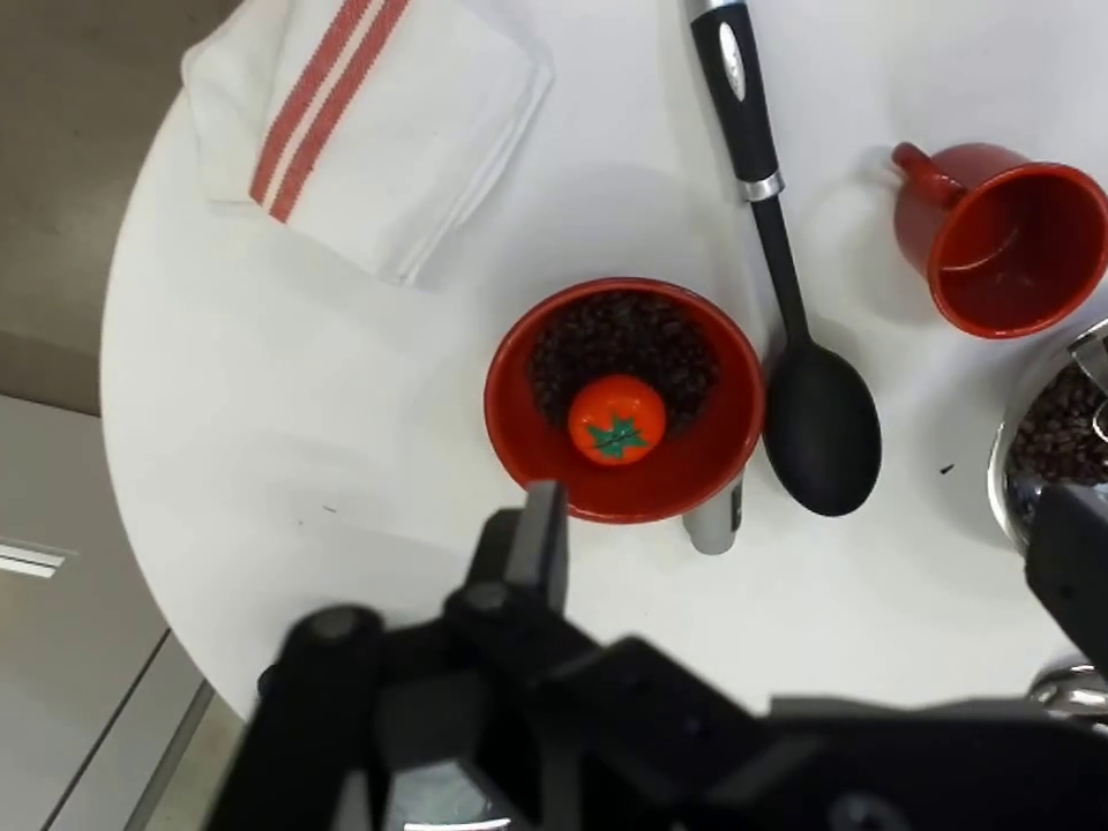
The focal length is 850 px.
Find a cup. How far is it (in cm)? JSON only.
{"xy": [1002, 221], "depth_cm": 46.4}
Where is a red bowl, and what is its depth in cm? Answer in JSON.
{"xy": [643, 492], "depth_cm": 52.4}
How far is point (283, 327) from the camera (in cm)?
53.9
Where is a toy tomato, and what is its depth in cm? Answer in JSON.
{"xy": [618, 411], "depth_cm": 51.4}
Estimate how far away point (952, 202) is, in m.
0.411
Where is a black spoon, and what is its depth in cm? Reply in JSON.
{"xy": [823, 428], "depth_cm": 53.5}
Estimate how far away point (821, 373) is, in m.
0.525
